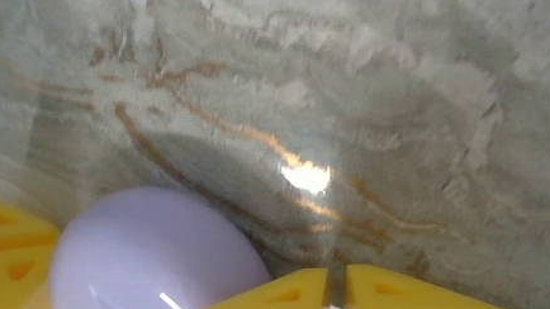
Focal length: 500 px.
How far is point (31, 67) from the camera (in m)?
0.109
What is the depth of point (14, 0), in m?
0.105
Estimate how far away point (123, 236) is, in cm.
8.9
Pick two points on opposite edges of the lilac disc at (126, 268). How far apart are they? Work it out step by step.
Actual size ~ 4.0 cm
Edge pixels: (53, 306), (226, 219)
Size in pixels = sqrt((226 - 53)**2 + (306 - 219)**2) = 194 px
